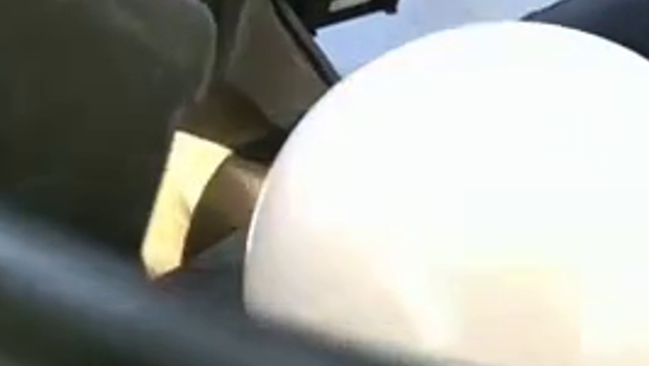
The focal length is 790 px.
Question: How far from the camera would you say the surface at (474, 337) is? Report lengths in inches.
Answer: approx. 2.8 inches

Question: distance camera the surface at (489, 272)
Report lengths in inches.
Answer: approx. 2.8 inches

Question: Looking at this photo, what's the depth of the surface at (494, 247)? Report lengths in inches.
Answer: approx. 2.9 inches

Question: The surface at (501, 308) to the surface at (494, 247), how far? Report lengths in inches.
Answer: approx. 0.2 inches

